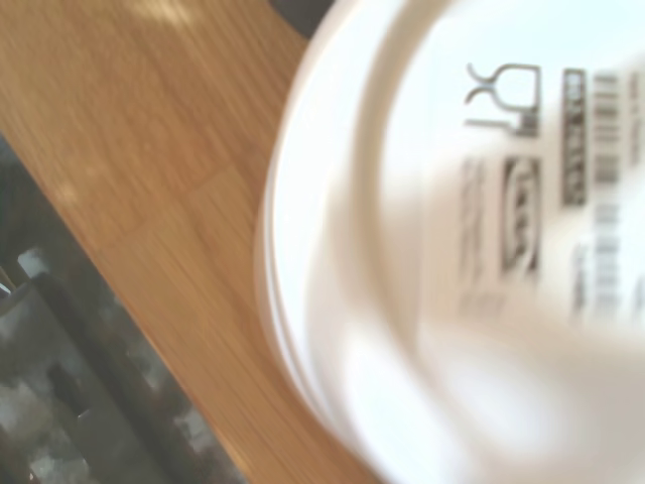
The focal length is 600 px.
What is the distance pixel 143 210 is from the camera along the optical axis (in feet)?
0.50

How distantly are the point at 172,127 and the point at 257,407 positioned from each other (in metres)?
0.07

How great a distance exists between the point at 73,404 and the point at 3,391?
0.03 metres

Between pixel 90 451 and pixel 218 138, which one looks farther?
pixel 90 451

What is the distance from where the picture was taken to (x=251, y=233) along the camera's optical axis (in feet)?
0.51

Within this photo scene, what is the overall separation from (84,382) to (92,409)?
0.40 inches

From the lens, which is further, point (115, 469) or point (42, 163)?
point (115, 469)

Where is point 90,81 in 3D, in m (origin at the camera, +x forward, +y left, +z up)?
(0.154, 0.061, 0.042)

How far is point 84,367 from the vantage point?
22.2cm

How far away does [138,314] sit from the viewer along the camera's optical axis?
0.15 m

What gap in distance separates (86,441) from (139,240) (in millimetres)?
108

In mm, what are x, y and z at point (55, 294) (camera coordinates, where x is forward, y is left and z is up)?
(228, 103, -18)

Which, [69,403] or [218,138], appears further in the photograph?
[69,403]

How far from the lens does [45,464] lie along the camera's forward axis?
0.756 ft

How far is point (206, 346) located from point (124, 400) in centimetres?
8.8

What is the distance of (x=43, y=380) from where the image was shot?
0.22 metres

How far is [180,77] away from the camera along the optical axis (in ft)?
0.51

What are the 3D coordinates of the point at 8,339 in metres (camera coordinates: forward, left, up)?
(0.224, 0.119, -0.034)

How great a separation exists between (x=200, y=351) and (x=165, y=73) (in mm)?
72

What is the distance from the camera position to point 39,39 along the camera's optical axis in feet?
0.51

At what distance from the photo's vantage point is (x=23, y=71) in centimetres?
15.4
